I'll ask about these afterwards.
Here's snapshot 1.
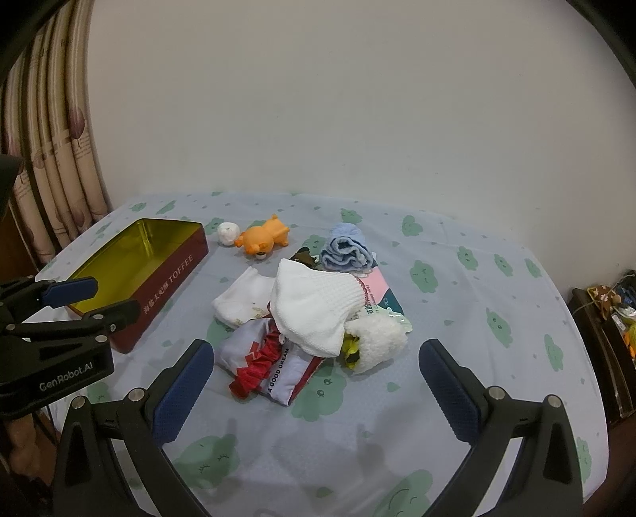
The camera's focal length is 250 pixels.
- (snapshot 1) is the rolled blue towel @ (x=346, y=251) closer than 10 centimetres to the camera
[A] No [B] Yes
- [A]
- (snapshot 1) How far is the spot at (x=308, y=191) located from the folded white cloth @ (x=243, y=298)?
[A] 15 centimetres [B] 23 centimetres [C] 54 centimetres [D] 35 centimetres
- [D]
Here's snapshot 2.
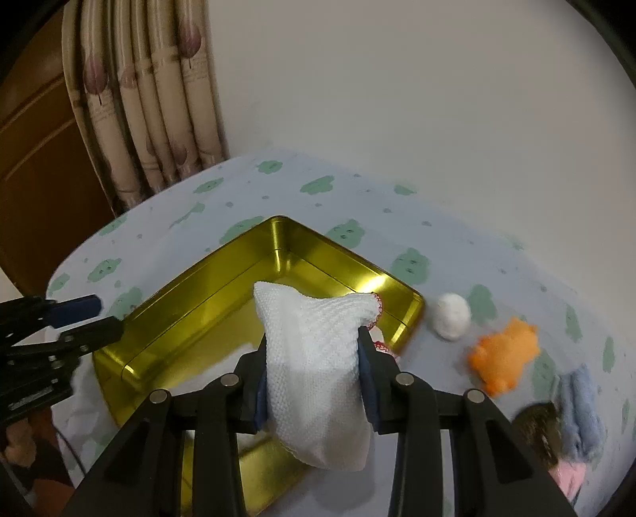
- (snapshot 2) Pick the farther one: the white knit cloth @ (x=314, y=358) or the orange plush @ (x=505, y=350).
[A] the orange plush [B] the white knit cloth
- [A]
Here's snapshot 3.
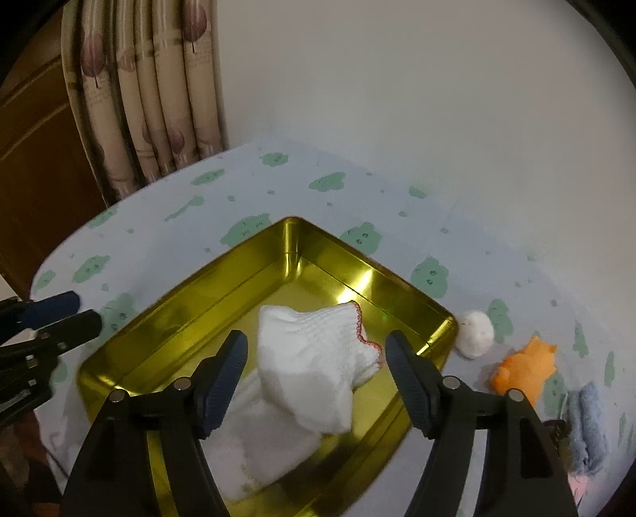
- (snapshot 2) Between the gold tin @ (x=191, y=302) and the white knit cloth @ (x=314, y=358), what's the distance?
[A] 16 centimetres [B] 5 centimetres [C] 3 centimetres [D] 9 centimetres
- [A]
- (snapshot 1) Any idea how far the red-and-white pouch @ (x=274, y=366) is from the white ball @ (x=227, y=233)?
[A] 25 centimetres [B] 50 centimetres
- [A]
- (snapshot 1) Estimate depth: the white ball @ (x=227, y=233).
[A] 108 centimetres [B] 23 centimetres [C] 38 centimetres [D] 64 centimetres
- [C]
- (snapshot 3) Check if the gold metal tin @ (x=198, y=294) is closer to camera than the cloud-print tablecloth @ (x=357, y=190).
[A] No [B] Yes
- [B]
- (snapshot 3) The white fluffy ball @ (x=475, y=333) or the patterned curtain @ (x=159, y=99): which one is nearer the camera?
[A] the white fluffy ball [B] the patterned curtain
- [A]
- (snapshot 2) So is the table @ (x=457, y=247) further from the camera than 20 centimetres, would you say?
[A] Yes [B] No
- [A]
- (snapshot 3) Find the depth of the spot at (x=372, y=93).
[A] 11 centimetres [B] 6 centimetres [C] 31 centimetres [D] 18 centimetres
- [C]
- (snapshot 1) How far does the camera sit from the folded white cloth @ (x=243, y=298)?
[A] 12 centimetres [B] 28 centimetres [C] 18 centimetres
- [B]
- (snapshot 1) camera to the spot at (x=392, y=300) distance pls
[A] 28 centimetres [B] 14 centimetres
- [A]
